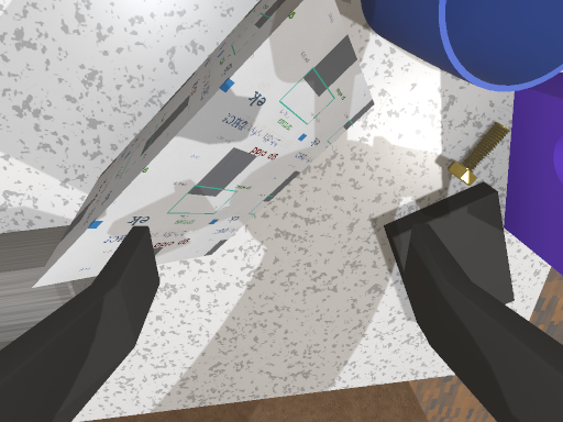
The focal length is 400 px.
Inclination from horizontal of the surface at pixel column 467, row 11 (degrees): 85 degrees
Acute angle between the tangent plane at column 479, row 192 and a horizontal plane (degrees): 89 degrees
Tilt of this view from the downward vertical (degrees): 30 degrees
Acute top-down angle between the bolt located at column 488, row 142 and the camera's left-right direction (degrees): 56 degrees
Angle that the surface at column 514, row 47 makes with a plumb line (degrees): 4 degrees
